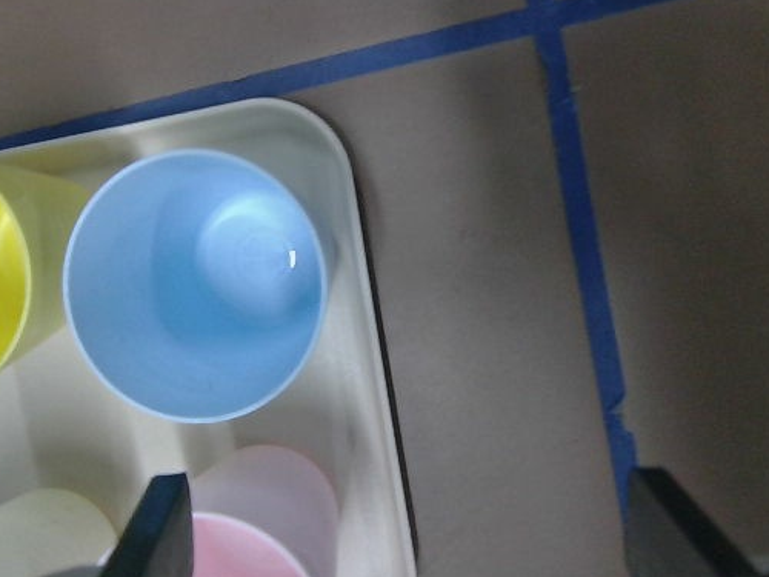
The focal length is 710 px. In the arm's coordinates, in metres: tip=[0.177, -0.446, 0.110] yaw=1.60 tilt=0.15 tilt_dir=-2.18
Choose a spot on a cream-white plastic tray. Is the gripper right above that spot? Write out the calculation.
Cream-white plastic tray: at (45, 426)
Going straight down, the gripper lands at: (420, 368)
Gap right in the picture ≈ -0.157 m
Gap up in the picture ≈ -0.024 m
Picture right, in the arm's axes = (cos(yaw), sin(yaw)) = (cos(1.60), sin(1.60)) = (-0.029, 1.000)
Picture up, in the arm's axes = (-sin(yaw), cos(yaw)) = (-1.000, -0.029)
Move = gap right × picture right + gap up × picture up = -0.157 × (-0.029, 1.000) + (-0.024) × (-1.000, -0.029) = (0.029, -0.156) m
Target = tip + move = (0.177, -0.446) + (0.029, -0.156) = (0.206, -0.602) m
Distance to move = √(0.029² + (-0.156)²) = 0.159 m
Lined up (within 0.02 m)? 0.159 ≥ 0.02, so no
